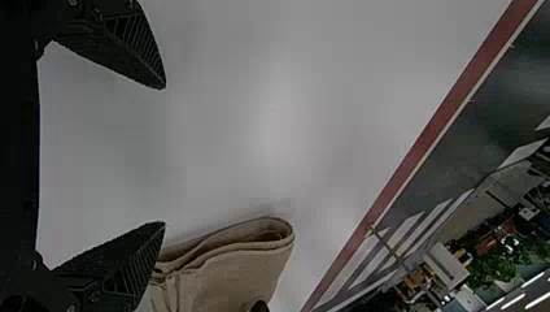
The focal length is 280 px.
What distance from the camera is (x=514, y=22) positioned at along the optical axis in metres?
2.119

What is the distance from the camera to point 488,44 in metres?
2.132

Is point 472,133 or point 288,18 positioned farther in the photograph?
point 472,133

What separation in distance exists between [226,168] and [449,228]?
7962 millimetres

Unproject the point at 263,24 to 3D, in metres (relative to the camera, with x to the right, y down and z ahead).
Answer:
(-0.009, -0.101, 0.216)

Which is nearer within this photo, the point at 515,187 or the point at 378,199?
the point at 378,199

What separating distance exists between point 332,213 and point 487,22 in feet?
1.222

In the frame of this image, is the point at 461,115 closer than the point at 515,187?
Yes

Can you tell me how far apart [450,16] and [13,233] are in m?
0.418

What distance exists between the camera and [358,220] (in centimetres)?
63.0

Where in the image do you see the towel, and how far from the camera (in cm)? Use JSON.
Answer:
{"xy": [239, 267], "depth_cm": 38.7}

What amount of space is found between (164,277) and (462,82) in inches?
107.15

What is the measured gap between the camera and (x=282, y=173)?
360 millimetres

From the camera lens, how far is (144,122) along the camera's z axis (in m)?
0.219

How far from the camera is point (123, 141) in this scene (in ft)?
0.723

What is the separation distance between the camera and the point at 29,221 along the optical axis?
92mm

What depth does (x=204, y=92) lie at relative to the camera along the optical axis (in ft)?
0.750

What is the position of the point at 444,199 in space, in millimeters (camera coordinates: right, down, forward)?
(2830, 748, 4669)
